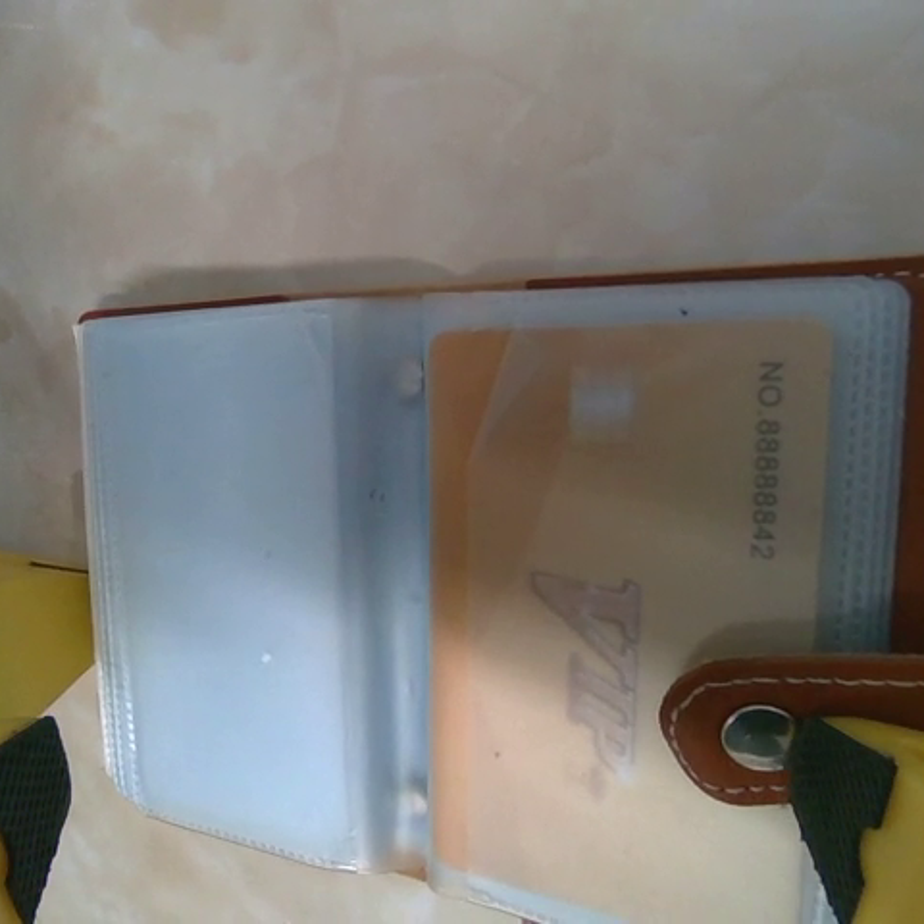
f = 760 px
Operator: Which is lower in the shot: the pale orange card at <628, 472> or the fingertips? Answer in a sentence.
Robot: The fingertips are lower in the shot.
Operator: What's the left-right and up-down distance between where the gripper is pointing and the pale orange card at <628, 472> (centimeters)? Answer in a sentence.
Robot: Before approaching the pale orange card at <628, 472>, the arm must first move 2.6 cm to the right and 2.8 cm up.
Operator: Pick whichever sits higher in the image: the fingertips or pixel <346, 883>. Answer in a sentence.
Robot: The fingertips are higher in the image.
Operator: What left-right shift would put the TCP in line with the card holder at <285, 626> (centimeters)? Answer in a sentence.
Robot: The arm's lateral step to align the jaws with the card holder at <285, 626> is 2.5 cm to the left.
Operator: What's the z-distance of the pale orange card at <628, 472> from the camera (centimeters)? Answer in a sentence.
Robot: The distance from the camera to the pale orange card at <628, 472> is 10.2 cm.
